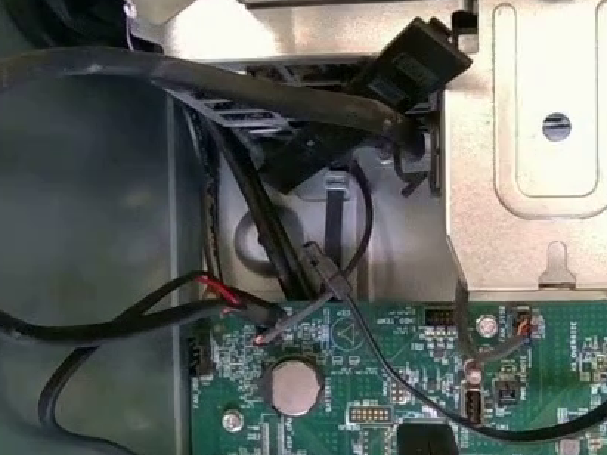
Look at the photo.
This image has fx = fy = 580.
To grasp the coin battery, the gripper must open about 2.3 cm.
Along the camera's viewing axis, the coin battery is 21.1 cm out.
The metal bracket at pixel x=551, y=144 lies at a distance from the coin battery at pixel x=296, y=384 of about 12.8 cm.
